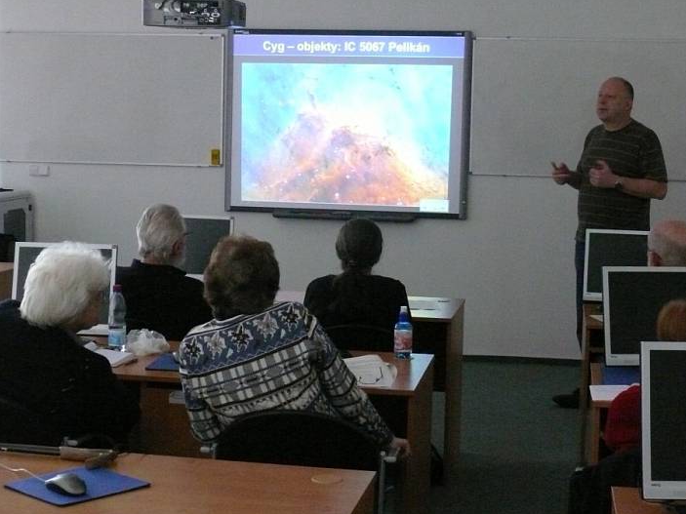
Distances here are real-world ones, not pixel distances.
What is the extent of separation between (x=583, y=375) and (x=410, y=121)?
2.75m

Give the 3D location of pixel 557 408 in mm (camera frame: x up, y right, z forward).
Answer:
(-885, 1256, 6329)

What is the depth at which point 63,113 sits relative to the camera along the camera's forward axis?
7979 mm

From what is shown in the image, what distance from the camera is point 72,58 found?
791cm

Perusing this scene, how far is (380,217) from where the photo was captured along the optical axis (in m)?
7.50

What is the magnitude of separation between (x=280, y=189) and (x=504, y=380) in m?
2.07

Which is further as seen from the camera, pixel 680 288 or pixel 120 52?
pixel 120 52

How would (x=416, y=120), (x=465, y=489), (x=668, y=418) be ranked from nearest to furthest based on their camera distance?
(x=668, y=418)
(x=465, y=489)
(x=416, y=120)

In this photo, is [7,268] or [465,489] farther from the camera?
[7,268]

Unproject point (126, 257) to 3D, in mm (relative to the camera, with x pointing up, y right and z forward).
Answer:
(-7, -1613, 8100)

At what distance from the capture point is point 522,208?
24.1ft

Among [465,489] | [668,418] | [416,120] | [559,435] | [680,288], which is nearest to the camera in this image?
[668,418]

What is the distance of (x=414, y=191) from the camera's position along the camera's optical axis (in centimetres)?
747

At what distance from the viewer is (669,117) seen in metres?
7.05

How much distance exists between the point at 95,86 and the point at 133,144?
1.67 ft

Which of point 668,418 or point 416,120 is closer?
point 668,418

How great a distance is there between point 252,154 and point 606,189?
2670mm

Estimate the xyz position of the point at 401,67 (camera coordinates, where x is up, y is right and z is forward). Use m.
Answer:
(1.29, 0.40, 7.38)

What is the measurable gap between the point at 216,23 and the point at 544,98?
255cm

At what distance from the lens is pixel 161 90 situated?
7.77 meters

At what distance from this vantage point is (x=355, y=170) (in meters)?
7.54

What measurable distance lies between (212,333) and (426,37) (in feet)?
15.5

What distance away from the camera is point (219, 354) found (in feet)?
9.82
